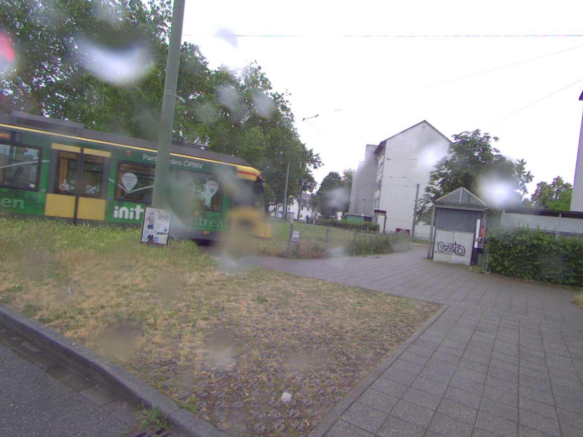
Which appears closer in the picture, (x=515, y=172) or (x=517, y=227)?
(x=517, y=227)

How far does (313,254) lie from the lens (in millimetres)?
12969

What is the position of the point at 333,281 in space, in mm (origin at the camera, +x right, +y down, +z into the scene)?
(1011, 1435, 8396)

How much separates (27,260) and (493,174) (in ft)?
124

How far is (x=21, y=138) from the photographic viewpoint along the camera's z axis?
10953 mm

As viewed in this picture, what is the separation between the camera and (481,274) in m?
11.8

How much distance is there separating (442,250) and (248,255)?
28.8 ft

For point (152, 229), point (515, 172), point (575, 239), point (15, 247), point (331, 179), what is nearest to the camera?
point (15, 247)

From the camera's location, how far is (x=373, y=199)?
2470 inches

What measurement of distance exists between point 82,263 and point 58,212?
522cm

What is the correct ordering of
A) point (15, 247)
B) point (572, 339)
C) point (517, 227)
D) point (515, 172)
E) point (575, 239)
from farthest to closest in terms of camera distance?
point (515, 172) → point (517, 227) → point (575, 239) → point (15, 247) → point (572, 339)

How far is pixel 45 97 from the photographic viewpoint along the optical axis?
3044cm

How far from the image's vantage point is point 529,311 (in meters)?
6.92

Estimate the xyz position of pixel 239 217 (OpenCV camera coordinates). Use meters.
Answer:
(-1.87, -0.02, 13.35)

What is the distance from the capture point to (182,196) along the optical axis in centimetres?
1246

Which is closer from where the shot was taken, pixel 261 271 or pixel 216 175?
pixel 261 271

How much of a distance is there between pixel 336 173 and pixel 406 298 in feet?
232

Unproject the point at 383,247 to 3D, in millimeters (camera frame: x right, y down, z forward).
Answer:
(4880, 1476, 18742)

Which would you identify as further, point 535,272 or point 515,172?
point 515,172

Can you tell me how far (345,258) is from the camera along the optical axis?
44.8ft

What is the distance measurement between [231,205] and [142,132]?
12.6 m

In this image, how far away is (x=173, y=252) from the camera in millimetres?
9245

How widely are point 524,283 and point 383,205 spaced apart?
4388 cm
